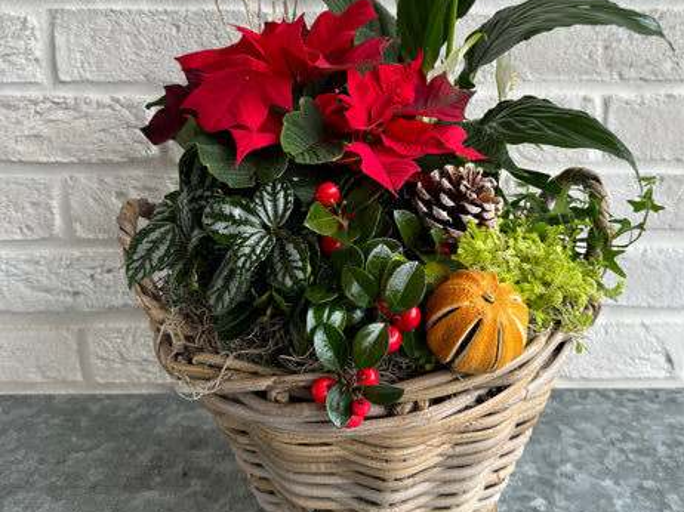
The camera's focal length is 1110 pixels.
Please tell me the depth of the pine cone @ (458,200) as seen from the camera.
=> About 684mm
distance from camera to the spot at pixel (203,262)?
=> About 686mm
Find the depth of the red poinsettia bract @ (265,77).
=> About 672mm
What's the depth of the potted plant arrangement @ (373,234) in this frame?
=> About 687mm
How far from the pine cone @ (458,200) is the red poinsettia bract @ (265,77)?
=> About 139mm
